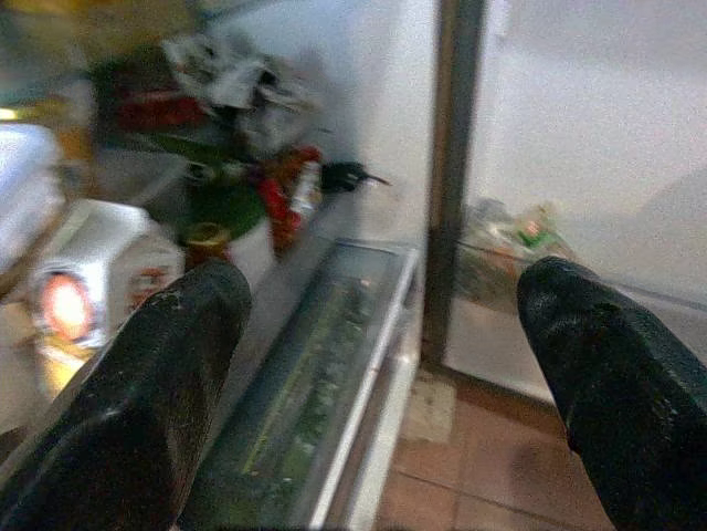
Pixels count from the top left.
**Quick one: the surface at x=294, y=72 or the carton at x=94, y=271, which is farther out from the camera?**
surface at x=294, y=72

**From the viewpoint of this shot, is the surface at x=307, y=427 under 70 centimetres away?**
yes

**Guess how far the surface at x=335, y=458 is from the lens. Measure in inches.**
17.4

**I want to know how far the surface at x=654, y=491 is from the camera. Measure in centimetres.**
6.1

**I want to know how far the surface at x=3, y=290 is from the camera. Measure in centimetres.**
27.1

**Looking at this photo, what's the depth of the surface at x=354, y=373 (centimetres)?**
52.3

